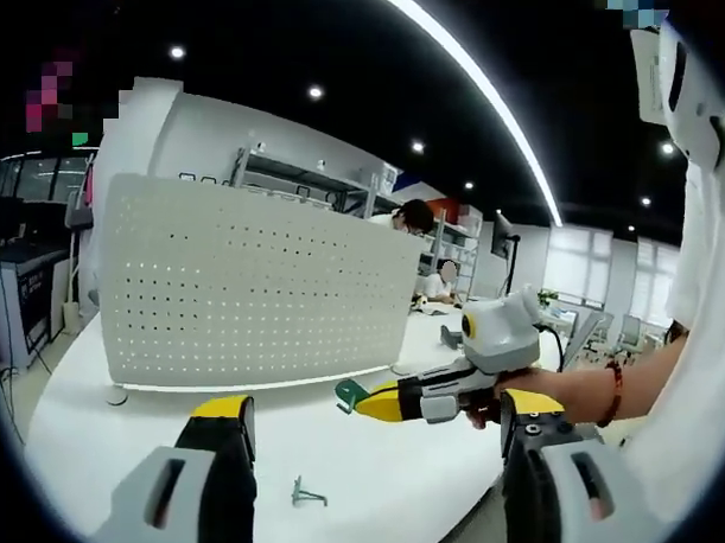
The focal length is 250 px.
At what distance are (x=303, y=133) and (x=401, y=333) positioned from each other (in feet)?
9.866

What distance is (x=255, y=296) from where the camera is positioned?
41.5cm

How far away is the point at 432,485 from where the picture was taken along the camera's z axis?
9.75 inches

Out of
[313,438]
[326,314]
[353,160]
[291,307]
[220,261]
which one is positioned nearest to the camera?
[313,438]

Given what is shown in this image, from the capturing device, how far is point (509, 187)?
4.155 metres

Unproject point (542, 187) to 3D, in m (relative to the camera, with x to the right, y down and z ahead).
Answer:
(2.671, -1.285, 2.883)

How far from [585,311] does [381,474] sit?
6.067m

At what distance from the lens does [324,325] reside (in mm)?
515

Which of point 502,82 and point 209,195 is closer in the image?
point 209,195

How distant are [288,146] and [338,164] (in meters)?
0.757

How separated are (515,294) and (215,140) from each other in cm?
301.0

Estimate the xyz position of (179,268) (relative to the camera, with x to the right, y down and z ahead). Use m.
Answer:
(-0.294, -0.008, 0.324)

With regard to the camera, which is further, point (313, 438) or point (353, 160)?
point (353, 160)

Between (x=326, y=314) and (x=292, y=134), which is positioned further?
(x=292, y=134)

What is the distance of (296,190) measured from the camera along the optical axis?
2.882 m

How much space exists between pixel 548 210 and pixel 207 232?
19.840 ft

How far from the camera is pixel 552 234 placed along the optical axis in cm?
457.7

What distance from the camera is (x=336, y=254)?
0.505m

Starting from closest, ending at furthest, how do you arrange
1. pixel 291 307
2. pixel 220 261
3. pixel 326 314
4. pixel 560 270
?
1. pixel 220 261
2. pixel 291 307
3. pixel 326 314
4. pixel 560 270

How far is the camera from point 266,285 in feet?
1.394

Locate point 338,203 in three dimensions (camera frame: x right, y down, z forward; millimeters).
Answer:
(-321, -912, 3264)

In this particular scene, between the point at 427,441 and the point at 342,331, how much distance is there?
297 millimetres

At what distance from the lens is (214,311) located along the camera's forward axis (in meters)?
0.371
